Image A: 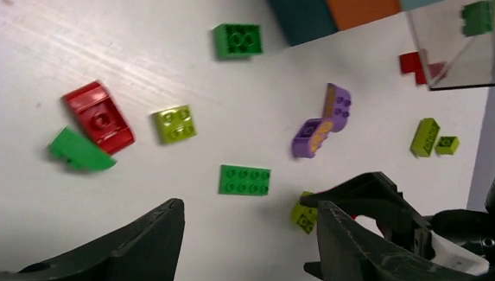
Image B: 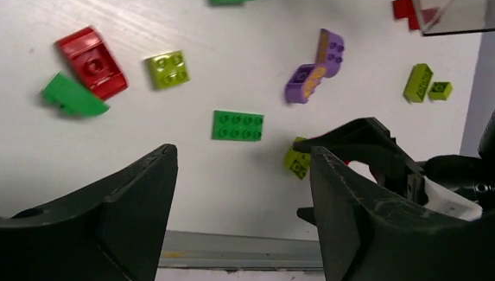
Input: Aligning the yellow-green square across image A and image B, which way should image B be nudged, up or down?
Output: Down.
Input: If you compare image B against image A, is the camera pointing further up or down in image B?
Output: Down.
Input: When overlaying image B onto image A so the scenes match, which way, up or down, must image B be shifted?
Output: Down.
